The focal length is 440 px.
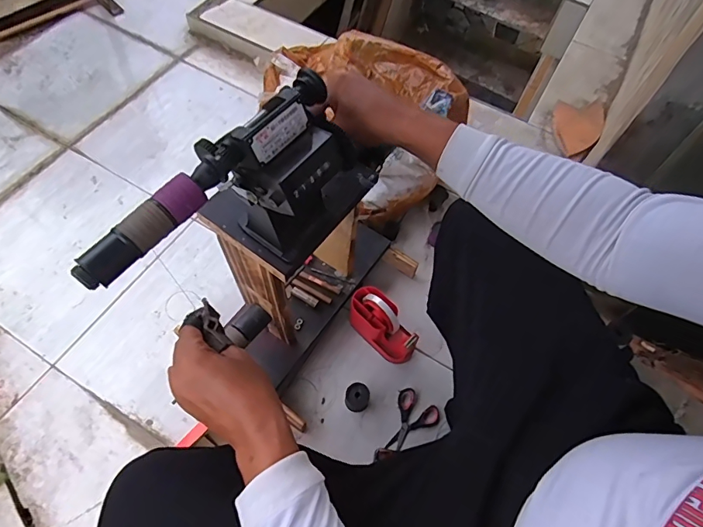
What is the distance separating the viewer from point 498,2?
2228 mm

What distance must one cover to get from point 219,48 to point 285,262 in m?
1.048

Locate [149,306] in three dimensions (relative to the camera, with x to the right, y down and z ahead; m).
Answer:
(-0.412, 0.088, 0.908)

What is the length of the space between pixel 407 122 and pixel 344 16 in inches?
62.84

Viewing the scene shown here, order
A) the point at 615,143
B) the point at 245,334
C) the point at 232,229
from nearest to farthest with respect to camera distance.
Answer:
the point at 232,229, the point at 245,334, the point at 615,143

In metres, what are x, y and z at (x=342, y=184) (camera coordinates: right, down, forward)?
(-0.011, -0.104, 0.588)

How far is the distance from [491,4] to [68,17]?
187.0 centimetres

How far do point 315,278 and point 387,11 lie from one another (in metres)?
1.717

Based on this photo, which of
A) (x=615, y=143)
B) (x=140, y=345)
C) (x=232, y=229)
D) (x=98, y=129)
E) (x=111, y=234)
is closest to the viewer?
(x=111, y=234)

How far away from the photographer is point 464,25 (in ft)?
7.472

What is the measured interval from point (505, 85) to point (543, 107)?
129.4 cm

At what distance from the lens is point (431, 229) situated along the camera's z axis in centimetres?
98.4

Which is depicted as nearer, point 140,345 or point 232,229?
point 232,229

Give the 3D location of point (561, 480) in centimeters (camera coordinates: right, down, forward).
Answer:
(19.2, 19.9, 40.5)

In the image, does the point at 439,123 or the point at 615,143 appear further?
the point at 615,143

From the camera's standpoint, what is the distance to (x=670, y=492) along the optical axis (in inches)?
12.78

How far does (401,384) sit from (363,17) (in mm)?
1691

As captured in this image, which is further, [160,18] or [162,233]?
[160,18]

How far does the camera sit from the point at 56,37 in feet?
4.224

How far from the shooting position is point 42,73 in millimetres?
1227

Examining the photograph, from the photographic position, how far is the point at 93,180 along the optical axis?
41.60 inches

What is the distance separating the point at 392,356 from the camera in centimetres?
86.1

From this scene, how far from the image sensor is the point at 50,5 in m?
1.363
